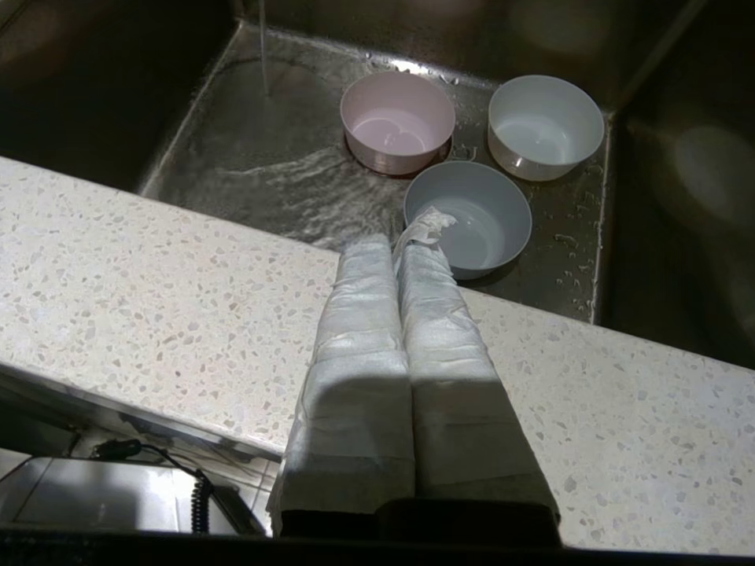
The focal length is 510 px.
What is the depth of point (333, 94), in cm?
59.2
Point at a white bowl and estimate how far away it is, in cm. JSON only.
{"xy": [544, 125], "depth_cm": 56.8}
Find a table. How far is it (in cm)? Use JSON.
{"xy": [73, 259], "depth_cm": 24.3}
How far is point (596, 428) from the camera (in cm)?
21.9
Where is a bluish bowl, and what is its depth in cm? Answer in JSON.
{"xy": [468, 211], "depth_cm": 51.7}
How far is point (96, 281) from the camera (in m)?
0.239
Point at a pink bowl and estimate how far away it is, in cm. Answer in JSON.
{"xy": [397, 122], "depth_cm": 57.5}
